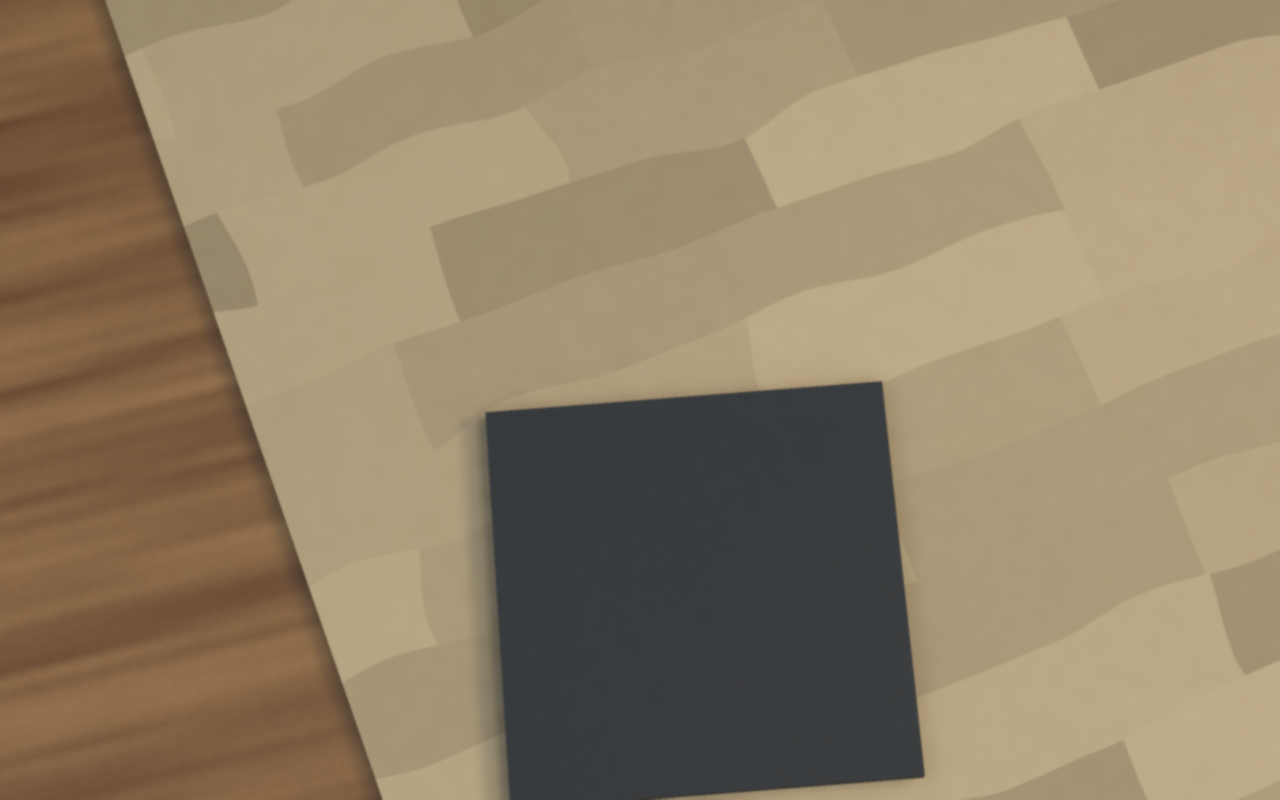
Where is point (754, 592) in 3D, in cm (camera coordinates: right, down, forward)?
(1.7, 2.9, 42.3)

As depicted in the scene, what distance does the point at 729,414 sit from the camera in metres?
0.43

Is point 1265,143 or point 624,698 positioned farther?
point 1265,143

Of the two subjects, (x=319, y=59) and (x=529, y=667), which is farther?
(x=319, y=59)

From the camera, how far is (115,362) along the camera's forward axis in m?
0.44

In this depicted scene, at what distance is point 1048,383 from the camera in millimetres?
435

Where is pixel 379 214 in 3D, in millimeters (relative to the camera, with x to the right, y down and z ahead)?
(-41, -29, 445)

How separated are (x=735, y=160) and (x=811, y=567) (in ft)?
0.22

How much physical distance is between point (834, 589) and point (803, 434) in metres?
0.03

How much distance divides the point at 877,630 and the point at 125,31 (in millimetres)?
156

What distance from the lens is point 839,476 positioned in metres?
0.43

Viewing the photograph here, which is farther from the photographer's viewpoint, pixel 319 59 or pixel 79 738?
pixel 319 59

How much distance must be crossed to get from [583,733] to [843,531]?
0.164ft

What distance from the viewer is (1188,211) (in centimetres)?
44.3

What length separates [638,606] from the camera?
42.3 centimetres

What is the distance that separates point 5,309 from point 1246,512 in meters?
0.20

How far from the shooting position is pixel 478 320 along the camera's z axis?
0.44 m

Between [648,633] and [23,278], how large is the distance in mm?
115

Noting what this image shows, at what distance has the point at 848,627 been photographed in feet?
1.38

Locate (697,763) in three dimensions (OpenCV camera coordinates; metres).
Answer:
(0.009, 0.054, 0.415)

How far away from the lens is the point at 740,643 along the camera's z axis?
1.380ft
